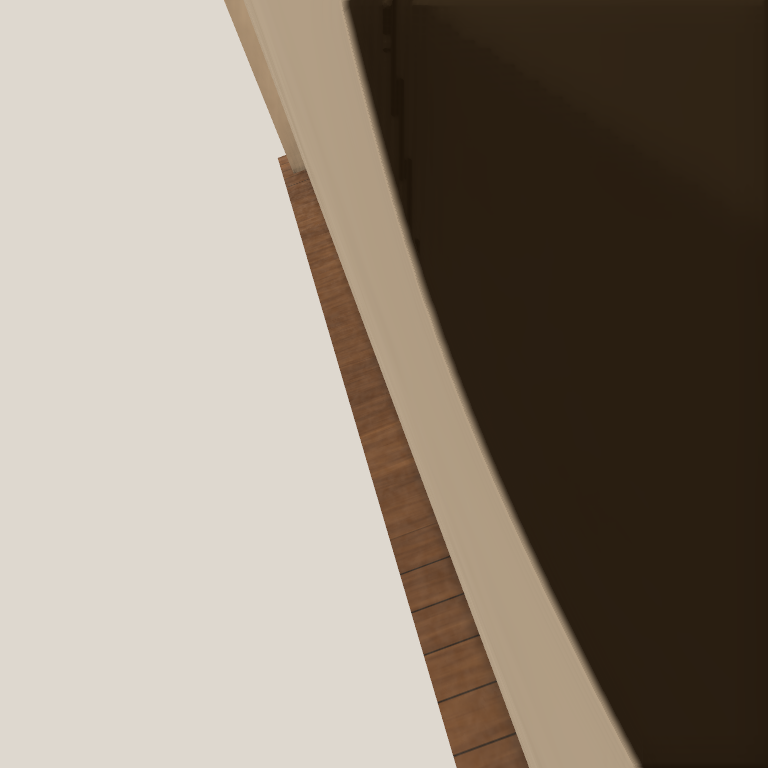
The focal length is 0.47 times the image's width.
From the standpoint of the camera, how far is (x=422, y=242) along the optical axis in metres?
0.373

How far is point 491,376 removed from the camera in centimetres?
30.7

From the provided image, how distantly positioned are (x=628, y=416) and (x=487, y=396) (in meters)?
0.199

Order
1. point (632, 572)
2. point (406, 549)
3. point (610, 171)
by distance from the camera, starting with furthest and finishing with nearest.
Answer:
point (406, 549) > point (632, 572) > point (610, 171)

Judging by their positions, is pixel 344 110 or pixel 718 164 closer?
pixel 344 110

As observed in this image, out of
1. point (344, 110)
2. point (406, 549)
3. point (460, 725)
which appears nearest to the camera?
point (344, 110)

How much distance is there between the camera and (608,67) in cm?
9.8

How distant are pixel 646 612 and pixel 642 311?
164 millimetres

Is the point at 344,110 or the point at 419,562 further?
the point at 419,562

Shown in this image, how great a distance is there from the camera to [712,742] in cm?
17.3

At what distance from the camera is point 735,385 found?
0.314 feet

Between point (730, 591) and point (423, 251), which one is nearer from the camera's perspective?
point (730, 591)

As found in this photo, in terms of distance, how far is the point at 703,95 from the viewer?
79 millimetres

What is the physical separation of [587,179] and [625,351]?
0.059m

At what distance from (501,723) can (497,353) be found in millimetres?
1541

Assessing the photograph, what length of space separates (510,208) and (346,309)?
226.8 cm

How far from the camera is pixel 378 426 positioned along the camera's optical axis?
1.913 metres

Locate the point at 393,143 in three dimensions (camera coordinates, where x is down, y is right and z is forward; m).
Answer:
(-0.220, 0.009, 0.343)

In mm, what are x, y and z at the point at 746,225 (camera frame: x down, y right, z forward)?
(-34, 77, 80)

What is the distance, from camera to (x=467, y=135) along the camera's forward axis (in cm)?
19.2

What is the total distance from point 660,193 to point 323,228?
3.069 meters

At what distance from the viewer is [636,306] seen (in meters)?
0.120

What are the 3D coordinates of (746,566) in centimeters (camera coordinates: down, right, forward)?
(5.5, 11.0, 11.4)
